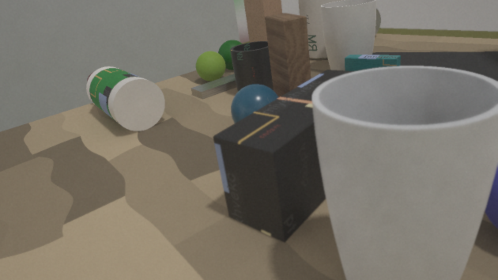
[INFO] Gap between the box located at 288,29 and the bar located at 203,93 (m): 0.10
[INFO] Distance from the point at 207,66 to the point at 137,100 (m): 0.14
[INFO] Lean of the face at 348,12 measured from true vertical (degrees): 1
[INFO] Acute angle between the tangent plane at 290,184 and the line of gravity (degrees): 0
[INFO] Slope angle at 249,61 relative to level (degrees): 90
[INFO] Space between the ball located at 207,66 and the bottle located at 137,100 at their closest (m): 0.08
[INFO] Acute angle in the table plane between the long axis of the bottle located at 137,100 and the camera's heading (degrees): 33
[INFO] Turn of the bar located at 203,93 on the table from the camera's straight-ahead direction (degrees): 57
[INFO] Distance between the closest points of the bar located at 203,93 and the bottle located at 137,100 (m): 0.06
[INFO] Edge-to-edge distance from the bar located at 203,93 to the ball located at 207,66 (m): 0.01
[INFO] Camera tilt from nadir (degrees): 64
